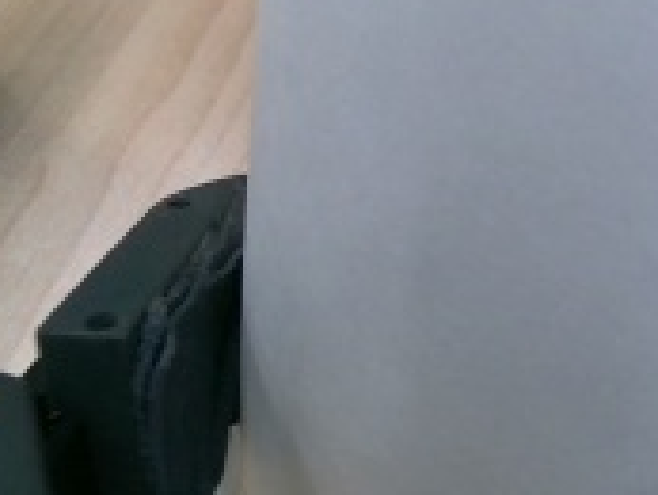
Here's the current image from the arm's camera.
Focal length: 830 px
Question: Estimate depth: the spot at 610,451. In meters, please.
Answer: From the lens, the spot at 610,451 is about 0.062 meters away.

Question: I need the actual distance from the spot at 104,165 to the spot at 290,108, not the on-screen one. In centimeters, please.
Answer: Straight-line distance, the spot at 104,165 to the spot at 290,108: 16.1 centimeters.

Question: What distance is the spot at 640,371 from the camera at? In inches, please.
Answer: In this image, the depth of the spot at 640,371 is roughly 2.3 inches.

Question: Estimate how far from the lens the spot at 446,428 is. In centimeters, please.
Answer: The distance between the lens and the spot at 446,428 is 6.5 centimeters.

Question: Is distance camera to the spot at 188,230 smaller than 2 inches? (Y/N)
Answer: N.

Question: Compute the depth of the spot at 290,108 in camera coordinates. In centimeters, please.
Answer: The z-distance from the camera to the spot at 290,108 is 6.8 centimeters.

